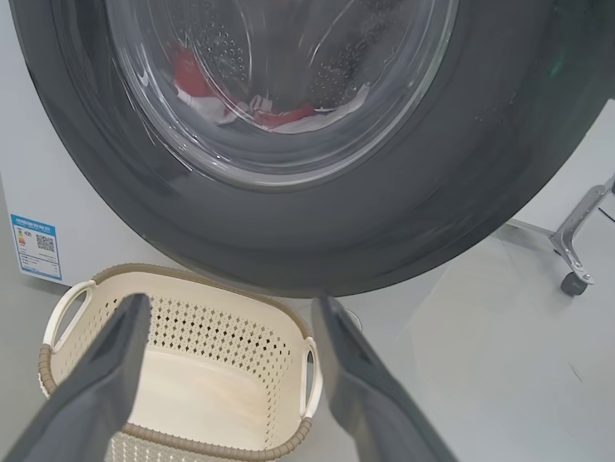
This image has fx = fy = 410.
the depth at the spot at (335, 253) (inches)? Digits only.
14.2
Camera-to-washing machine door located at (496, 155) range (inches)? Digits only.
11.7
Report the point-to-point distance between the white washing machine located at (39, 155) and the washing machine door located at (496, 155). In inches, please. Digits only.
19.3
